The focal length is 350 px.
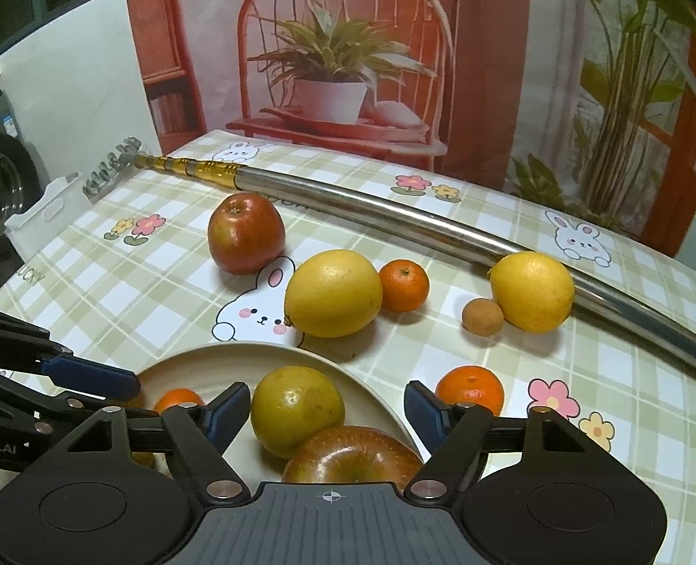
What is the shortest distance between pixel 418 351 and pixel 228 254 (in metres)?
0.150

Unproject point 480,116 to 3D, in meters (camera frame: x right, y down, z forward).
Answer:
(0.218, -0.274, 0.495)

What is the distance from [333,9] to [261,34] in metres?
0.151

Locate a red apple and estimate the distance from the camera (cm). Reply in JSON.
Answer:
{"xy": [246, 232], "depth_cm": 24.2}

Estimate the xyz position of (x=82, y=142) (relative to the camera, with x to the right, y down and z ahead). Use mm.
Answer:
(-995, -561, 954)

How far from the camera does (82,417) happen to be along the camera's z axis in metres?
0.101

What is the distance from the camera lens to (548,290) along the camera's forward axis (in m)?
0.193

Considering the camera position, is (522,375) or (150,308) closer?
(522,375)

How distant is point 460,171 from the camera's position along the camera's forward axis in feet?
1.891

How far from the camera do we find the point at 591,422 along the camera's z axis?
6.71 inches

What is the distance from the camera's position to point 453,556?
0.036 m

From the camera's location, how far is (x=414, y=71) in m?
0.482

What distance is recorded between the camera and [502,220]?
1.082 ft

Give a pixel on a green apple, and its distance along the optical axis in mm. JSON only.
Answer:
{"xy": [296, 411], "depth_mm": 144}

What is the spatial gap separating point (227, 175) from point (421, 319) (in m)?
0.268

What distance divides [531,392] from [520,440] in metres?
0.138

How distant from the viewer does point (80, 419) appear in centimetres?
9.9

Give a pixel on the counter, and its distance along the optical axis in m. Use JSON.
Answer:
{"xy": [157, 284], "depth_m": 0.269}

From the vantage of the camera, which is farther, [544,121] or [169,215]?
[544,121]
